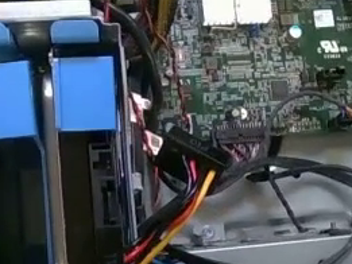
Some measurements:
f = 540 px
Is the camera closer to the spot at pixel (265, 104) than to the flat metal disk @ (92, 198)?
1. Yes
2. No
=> 2.
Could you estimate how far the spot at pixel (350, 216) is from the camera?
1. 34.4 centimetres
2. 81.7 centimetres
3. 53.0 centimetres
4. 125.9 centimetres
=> 1.
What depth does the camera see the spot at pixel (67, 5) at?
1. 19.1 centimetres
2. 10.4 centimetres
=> 1.
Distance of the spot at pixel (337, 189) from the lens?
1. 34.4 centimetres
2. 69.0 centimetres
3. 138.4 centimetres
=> 1.
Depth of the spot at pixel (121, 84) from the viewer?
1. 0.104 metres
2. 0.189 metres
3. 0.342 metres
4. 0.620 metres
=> 2.
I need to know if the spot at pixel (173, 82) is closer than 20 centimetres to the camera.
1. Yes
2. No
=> 2.
